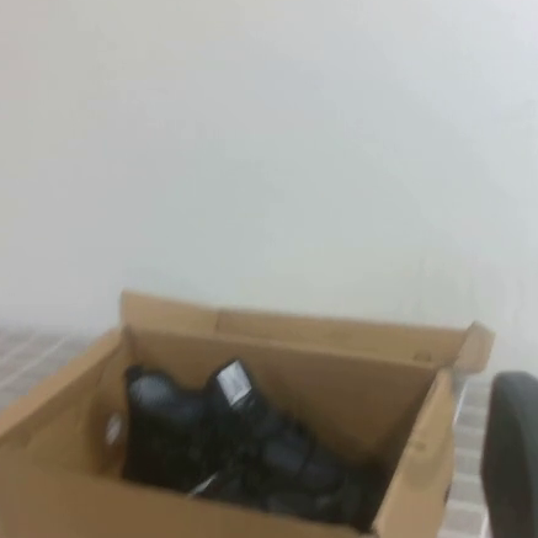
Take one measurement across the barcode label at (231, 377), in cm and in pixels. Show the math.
Physical size ≈ 2.9 cm
Opposite edges: (226, 367), (242, 397)
Apparent size = √((242 − 226)² + (397 − 367)²) = 34 px
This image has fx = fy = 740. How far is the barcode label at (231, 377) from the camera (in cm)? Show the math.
Depth = focal length × physical size ÷ apparent size = 740 × 2.9 ÷ 34 = 63.1 cm
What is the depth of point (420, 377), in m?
0.604
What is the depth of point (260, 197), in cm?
82.9
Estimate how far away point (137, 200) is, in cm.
89.8
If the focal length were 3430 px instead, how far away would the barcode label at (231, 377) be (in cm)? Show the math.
Depth = focal length × physical size ÷ apparent size = 3430 × 2.9 ÷ 34 = 292.6 cm
